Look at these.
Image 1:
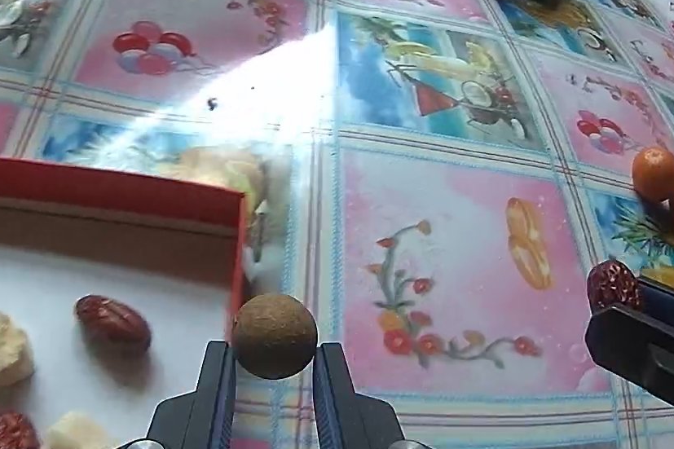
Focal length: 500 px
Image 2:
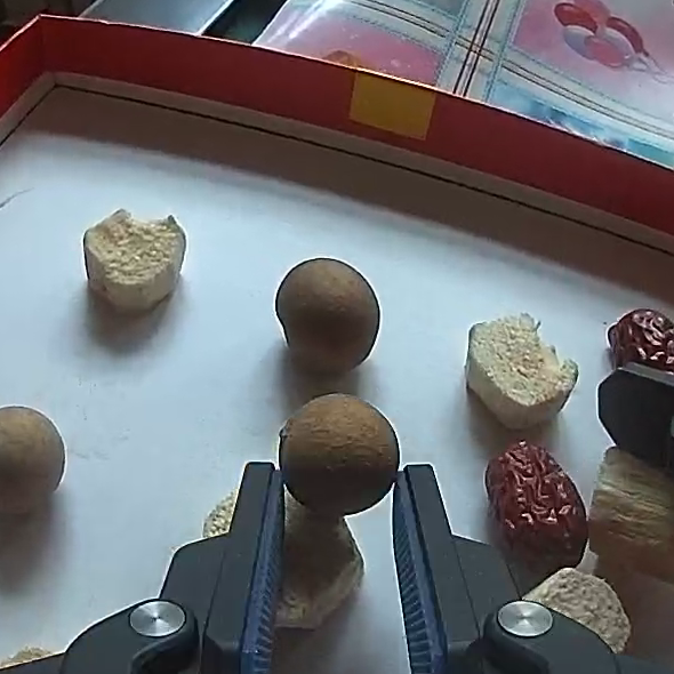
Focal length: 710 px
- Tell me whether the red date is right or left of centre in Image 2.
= right
